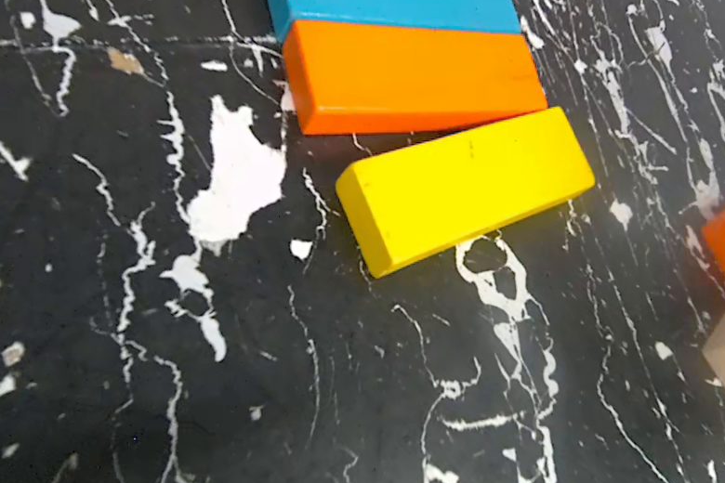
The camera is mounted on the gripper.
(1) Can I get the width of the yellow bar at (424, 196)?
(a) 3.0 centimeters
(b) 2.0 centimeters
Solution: (a) 3.0 centimeters
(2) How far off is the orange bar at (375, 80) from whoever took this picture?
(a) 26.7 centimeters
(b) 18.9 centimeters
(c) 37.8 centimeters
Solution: (b) 18.9 centimeters
